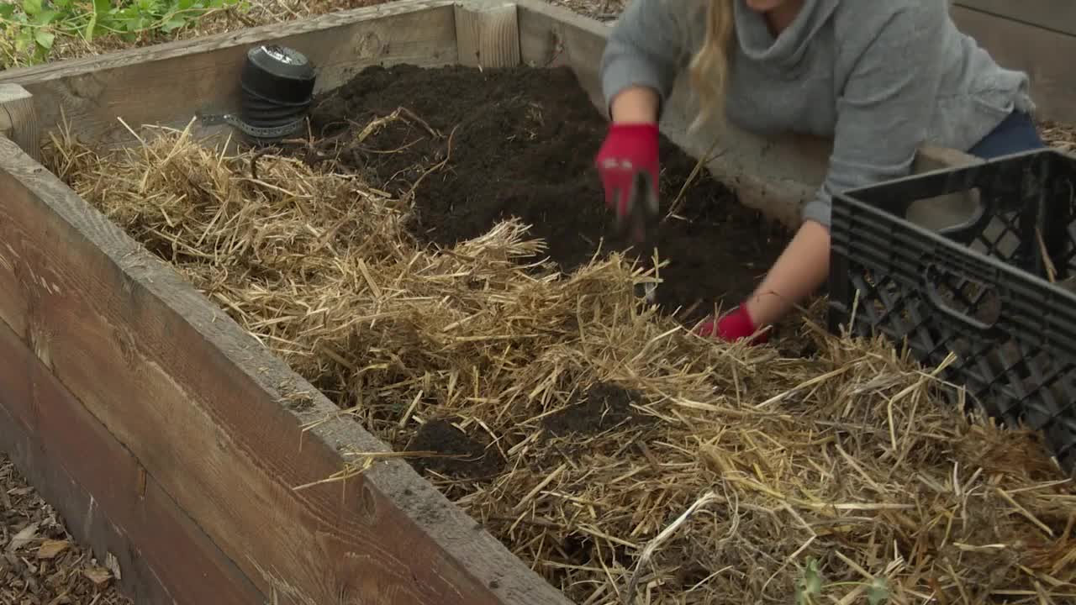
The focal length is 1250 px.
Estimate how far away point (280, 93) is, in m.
3.512
